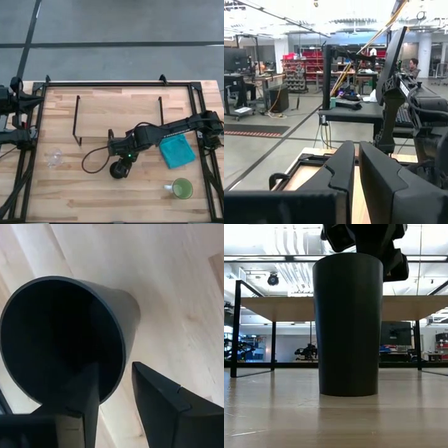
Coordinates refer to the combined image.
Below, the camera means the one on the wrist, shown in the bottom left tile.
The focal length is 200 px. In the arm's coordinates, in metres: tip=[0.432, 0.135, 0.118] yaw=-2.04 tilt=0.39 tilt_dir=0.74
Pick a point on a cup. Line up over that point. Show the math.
Cup: at (61, 336)
Going straight down, the gripper lands at: (152, 329)
Offset right in the image ~ -0.071 m
Offset up in the image ~ 0.001 m
Image right, in the arm's axes = (cos(yaw), sin(yaw)) = (cos(-2.04), sin(-2.04)) = (-0.452, -0.892)
Image up, in the arm's axes = (-sin(yaw), cos(yaw)) = (0.892, -0.452)
Move = offset right * image right + offset up * image up = -0.071 * (-0.452, -0.892) + 0.001 * (0.892, -0.452) = (0.033, 0.063) m
Goal = tip + move = (0.432, 0.135) + (0.033, 0.063) = (0.465, 0.198) m
Length of the move = sqrt(0.033**2 + 0.063**2) = 0.071 m
Lined up before moving (within 0.02 m)? 0.071 >= 0.02, so no
